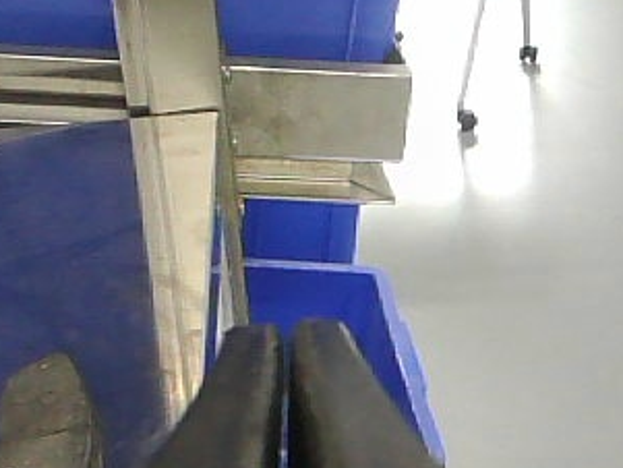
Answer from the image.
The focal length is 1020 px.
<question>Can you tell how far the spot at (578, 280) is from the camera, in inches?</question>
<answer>102.1 inches</answer>
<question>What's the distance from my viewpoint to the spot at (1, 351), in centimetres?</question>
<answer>43.8 centimetres</answer>
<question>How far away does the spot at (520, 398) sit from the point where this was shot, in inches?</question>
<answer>85.9 inches</answer>
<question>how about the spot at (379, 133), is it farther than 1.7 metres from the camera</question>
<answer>no</answer>
